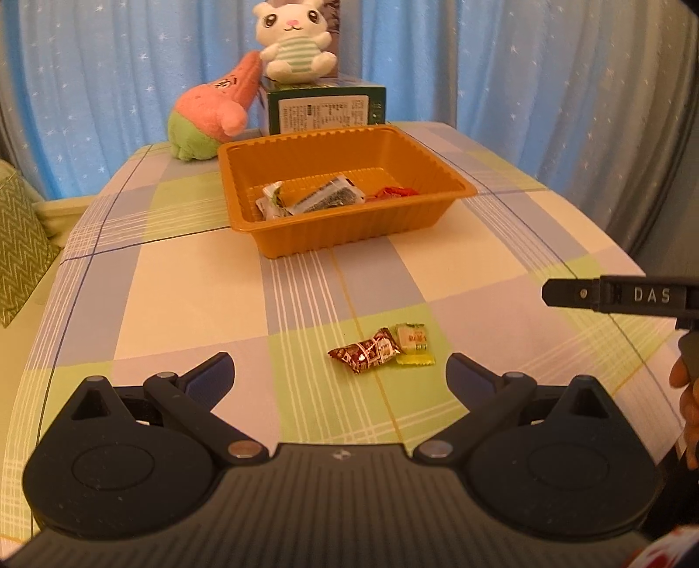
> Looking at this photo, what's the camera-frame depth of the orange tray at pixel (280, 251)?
around 32.9cm
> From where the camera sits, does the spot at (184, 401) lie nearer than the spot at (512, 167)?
yes
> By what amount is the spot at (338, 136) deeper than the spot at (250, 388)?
around 21.8cm
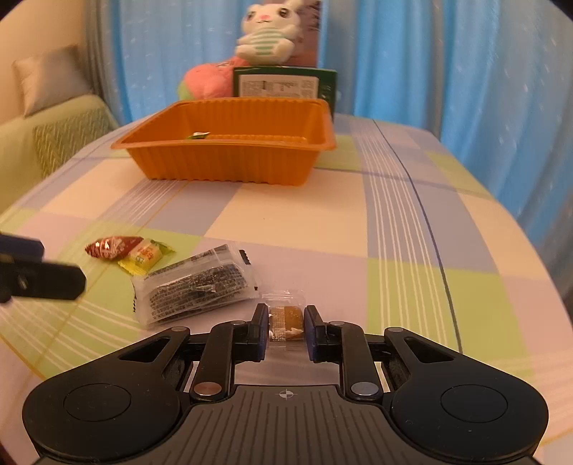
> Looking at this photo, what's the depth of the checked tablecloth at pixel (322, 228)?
around 25.0cm
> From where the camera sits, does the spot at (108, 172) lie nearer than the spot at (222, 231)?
no
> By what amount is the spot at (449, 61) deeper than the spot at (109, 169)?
around 13.8cm
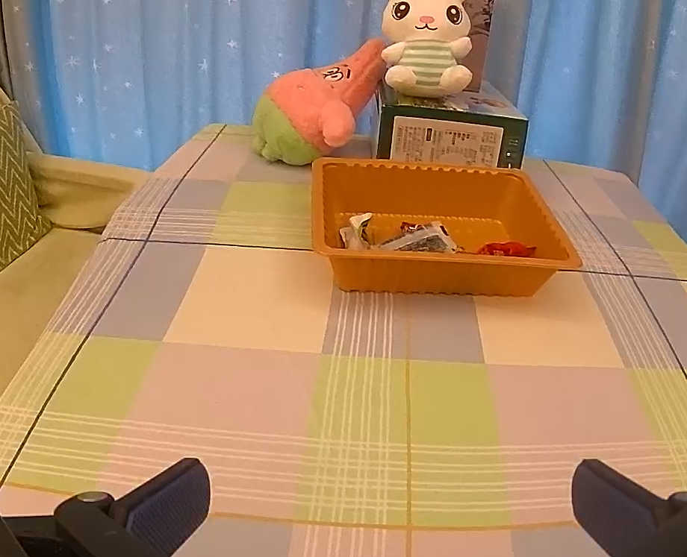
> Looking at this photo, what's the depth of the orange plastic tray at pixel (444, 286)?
around 56.3cm
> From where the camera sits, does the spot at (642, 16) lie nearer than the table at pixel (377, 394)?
no
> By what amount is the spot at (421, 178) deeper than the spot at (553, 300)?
around 10.1cm
